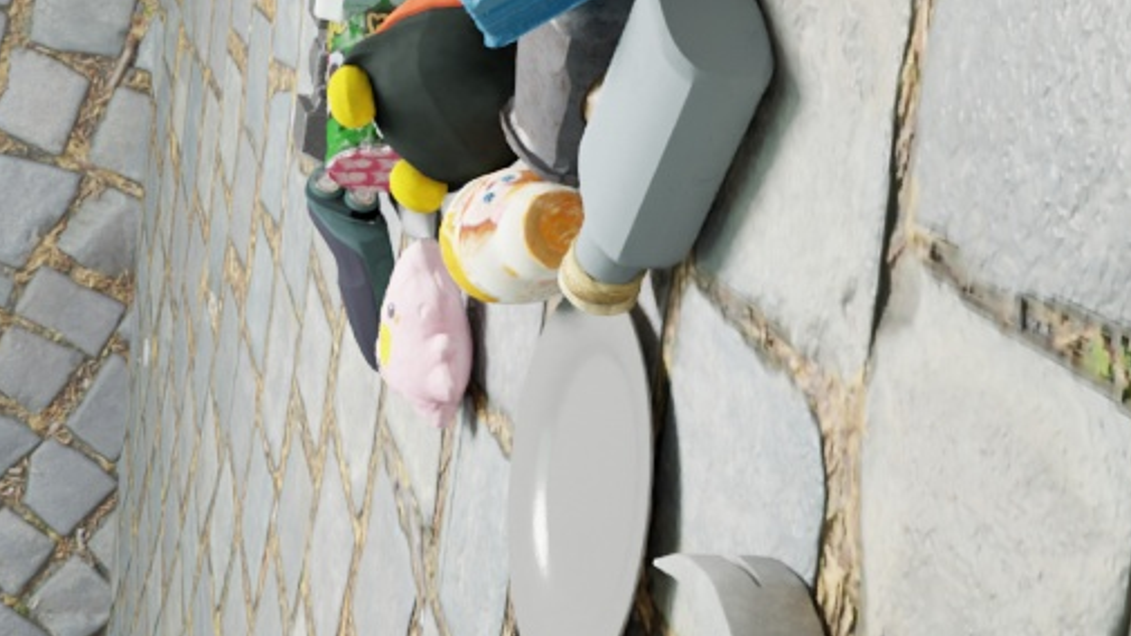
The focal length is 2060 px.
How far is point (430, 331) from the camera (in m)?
1.124
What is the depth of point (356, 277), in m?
1.256
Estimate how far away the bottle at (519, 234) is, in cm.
94.4
